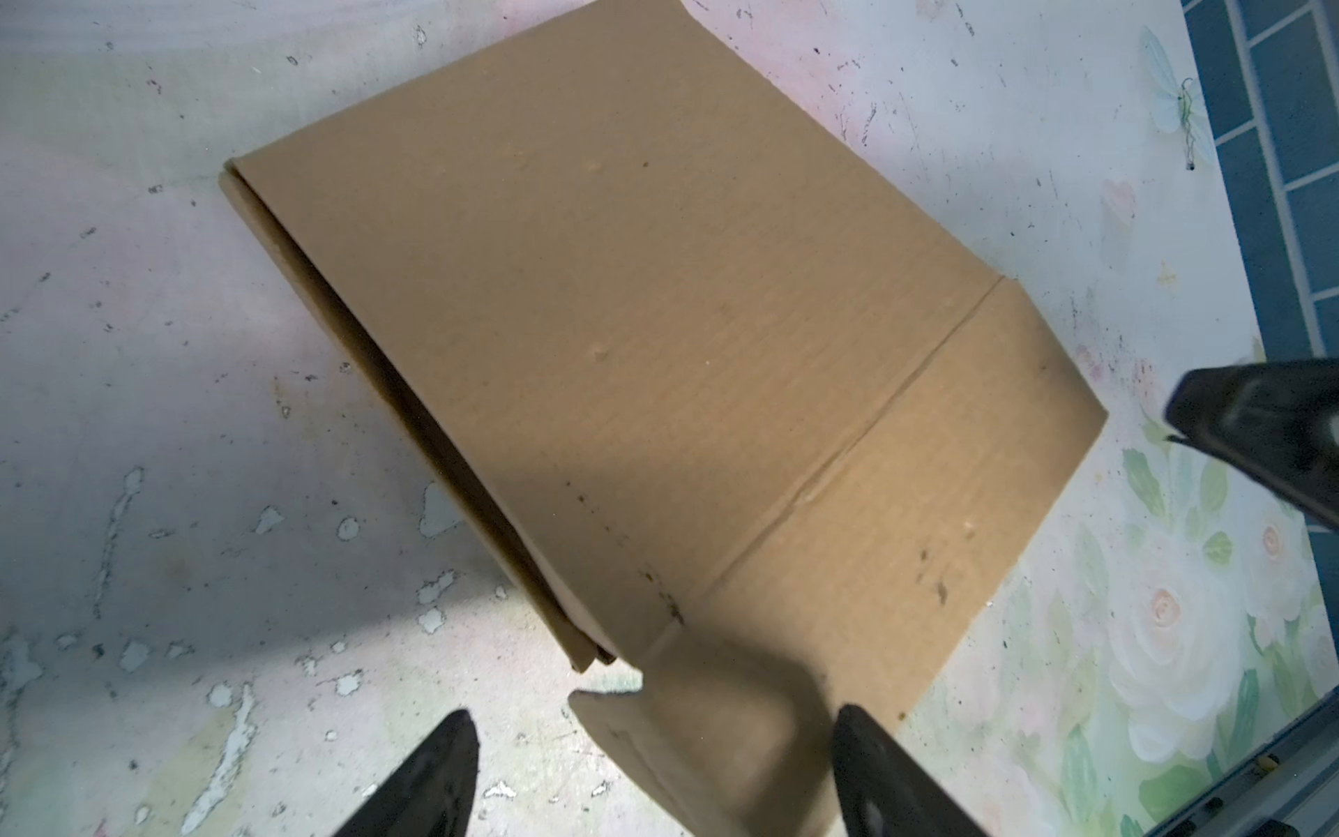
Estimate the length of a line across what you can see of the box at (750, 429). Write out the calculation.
Physical span ≈ 20.5 cm
Endpoints: (494, 47), (924, 688)
Span in pixels = sqrt((924 - 494)^2 + (688 - 47)^2) = 772 px
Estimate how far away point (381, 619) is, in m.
0.16
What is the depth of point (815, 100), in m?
0.26
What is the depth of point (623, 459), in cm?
10.4
